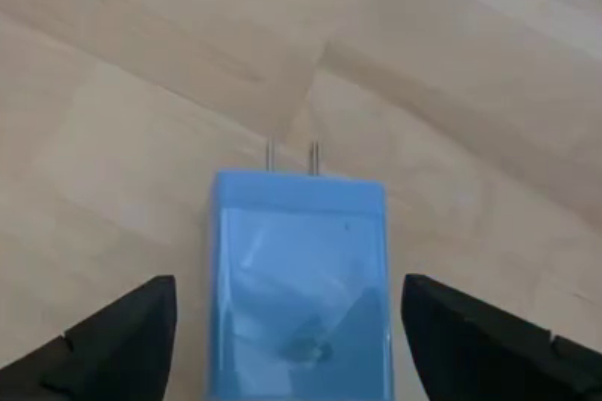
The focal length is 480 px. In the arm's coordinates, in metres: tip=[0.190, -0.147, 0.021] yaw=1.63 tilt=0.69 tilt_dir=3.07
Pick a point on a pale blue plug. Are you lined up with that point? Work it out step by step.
Pale blue plug: at (299, 287)
Going straight down, the gripper lands at: (283, 295)
Error right in the image ≈ 0.004 m
Error up in the image ≈ 0.002 m
Image right, in the arm's axes = (cos(yaw), sin(yaw)) = (cos(1.63), sin(1.63)) = (-0.059, 0.998)
Image up, in the arm's axes = (-sin(yaw), cos(yaw)) = (-0.998, -0.059)
Move = error right * image right + error up * image up = 0.004 * (-0.059, 0.998) + 0.002 * (-0.998, -0.059) = (-0.002, 0.004) m
Goal = tip + move = (0.190, -0.147) + (-0.002, 0.004) = (0.188, -0.143) m
Distance to move = sqrt((-0.002)^2 + 0.004^2) = 0.004 m
Lined up (within 0.02 m)? 0.004 < 0.02, so yes
